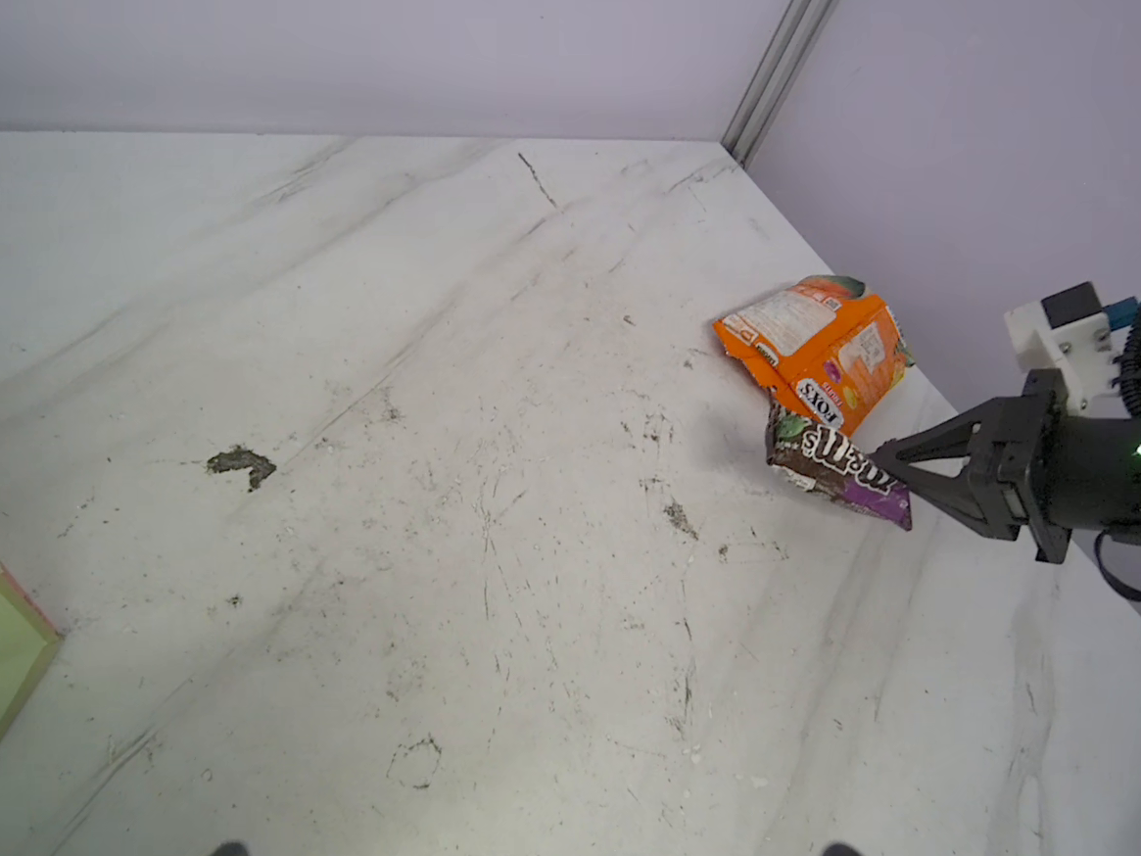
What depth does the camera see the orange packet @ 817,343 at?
51.6 cm
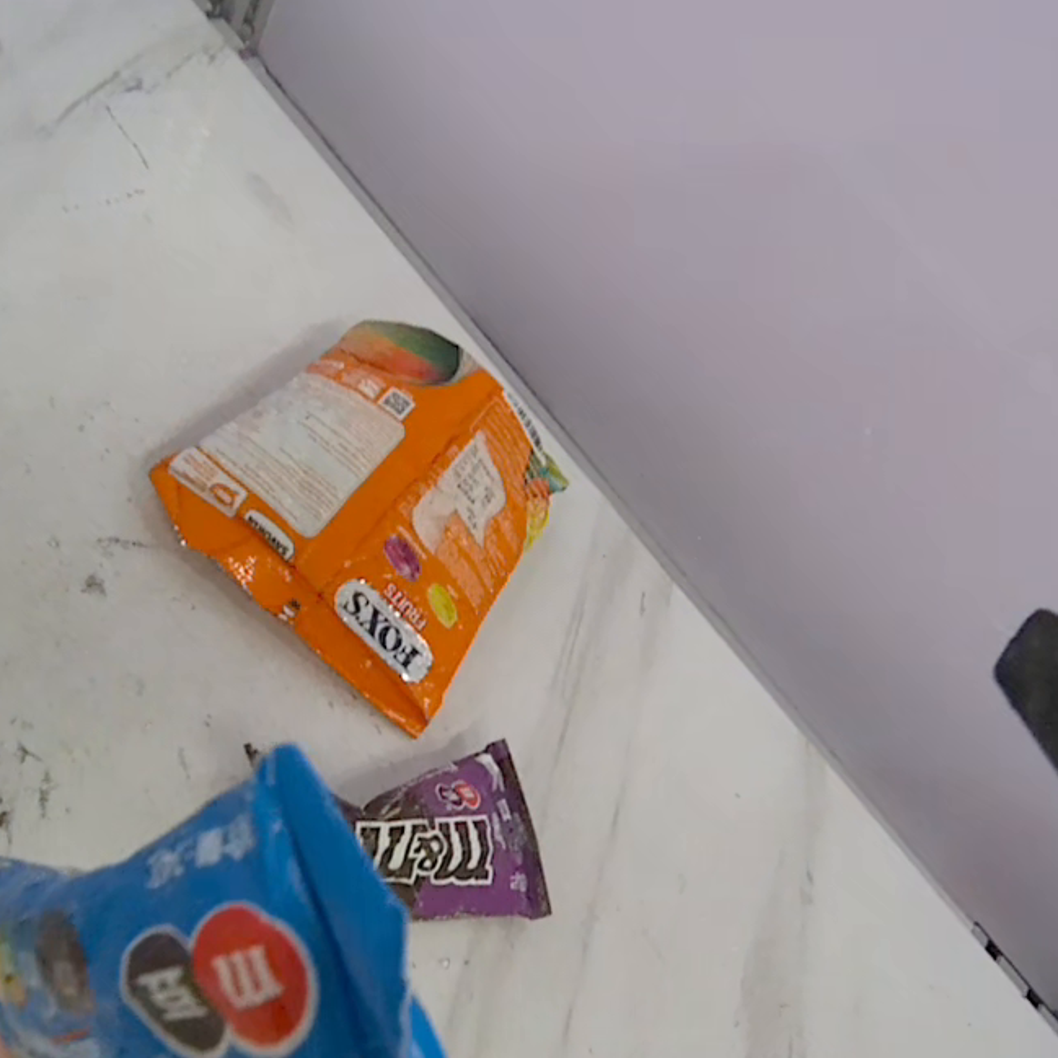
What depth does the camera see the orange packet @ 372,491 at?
42.2 cm
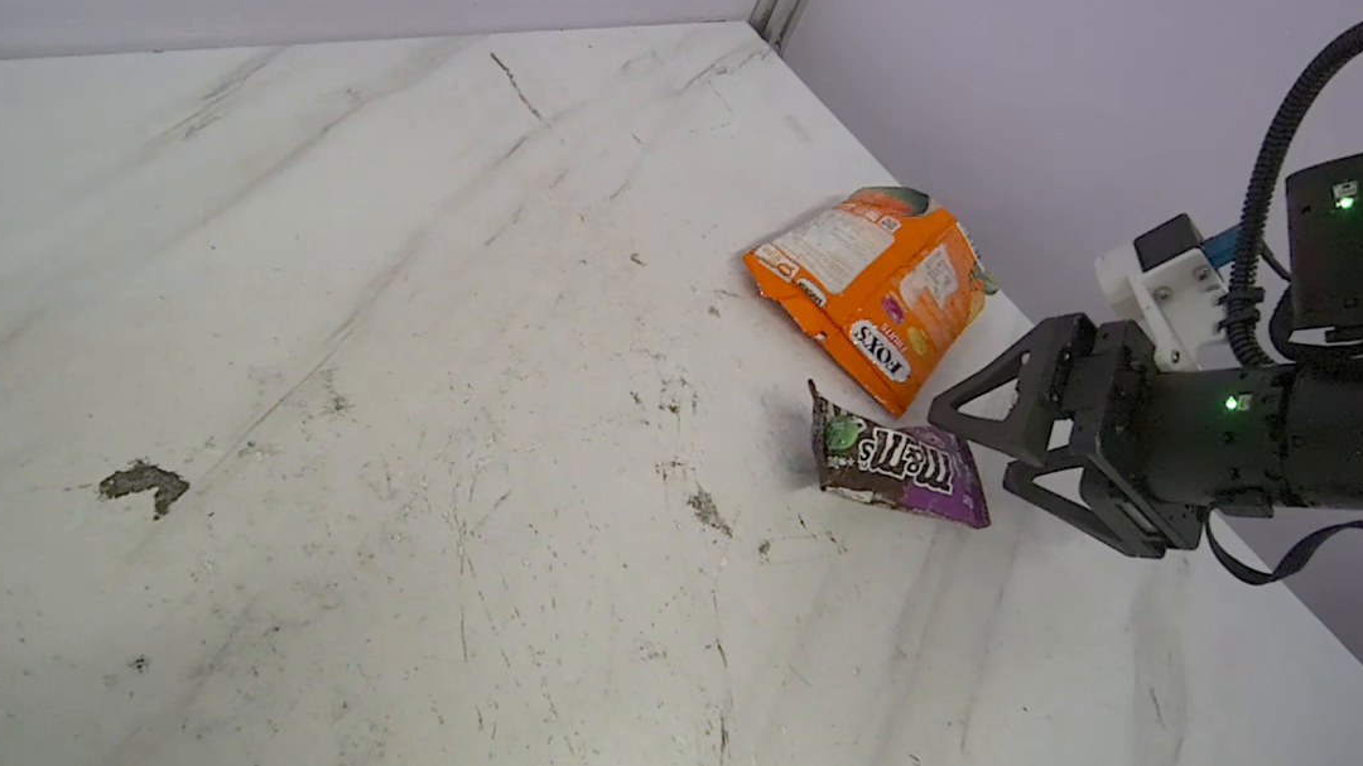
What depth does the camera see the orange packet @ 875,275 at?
53.3 cm
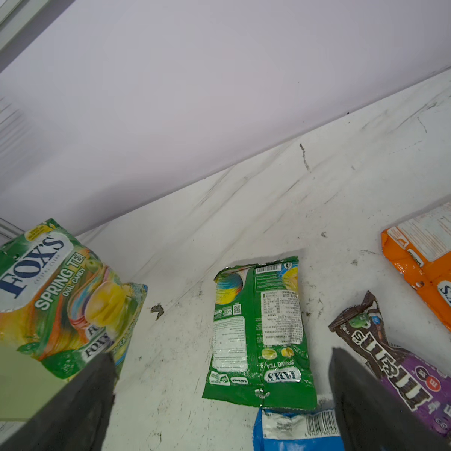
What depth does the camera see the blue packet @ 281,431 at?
25.8 cm
